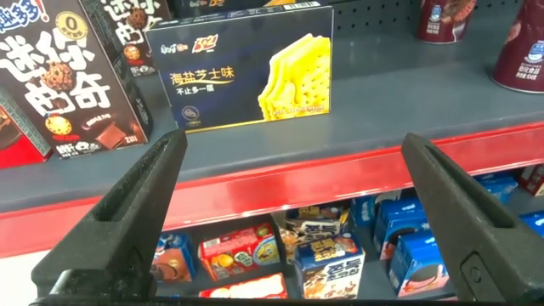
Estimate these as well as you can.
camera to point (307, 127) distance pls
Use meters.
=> 0.287 m
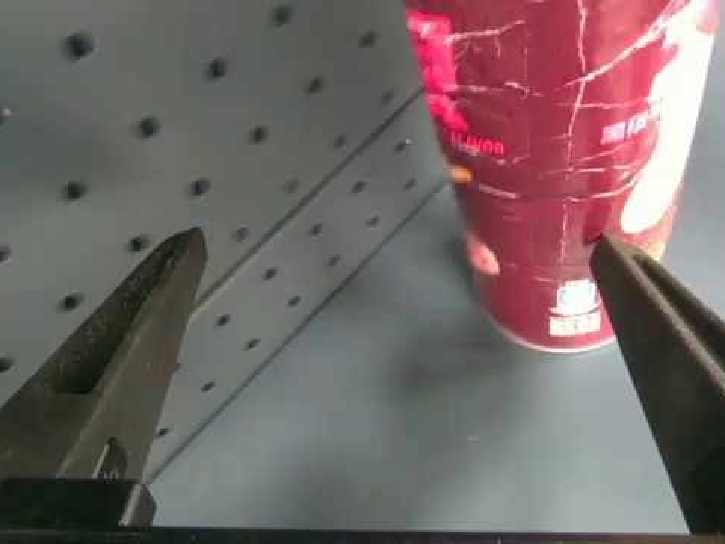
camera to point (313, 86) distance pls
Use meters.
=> 0.161 m
